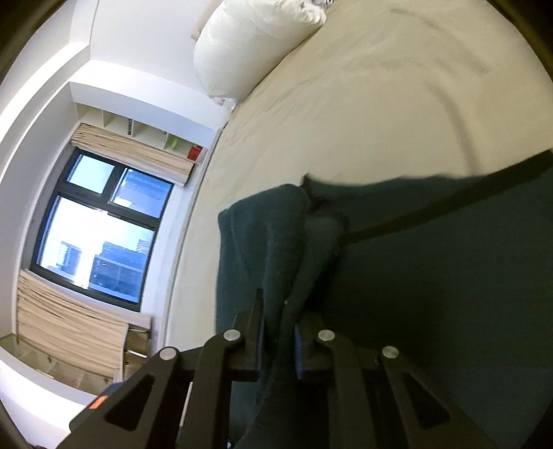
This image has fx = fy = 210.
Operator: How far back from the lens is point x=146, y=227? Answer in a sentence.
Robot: Point x=146, y=227 sits about 206.0 centimeters away.
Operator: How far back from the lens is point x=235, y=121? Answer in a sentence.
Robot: Point x=235, y=121 sits about 80.4 centimeters away.
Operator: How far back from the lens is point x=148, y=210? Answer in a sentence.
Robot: Point x=148, y=210 sits about 208.3 centimeters away.
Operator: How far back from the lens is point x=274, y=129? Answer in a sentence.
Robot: Point x=274, y=129 sits about 37.6 centimeters away.
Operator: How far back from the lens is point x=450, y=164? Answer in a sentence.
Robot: Point x=450, y=164 sits about 9.8 centimeters away.
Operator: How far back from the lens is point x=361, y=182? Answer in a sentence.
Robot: Point x=361, y=182 sits about 16.4 centimeters away.
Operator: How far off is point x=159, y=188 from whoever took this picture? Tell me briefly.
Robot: Estimated at 216.4 centimeters.
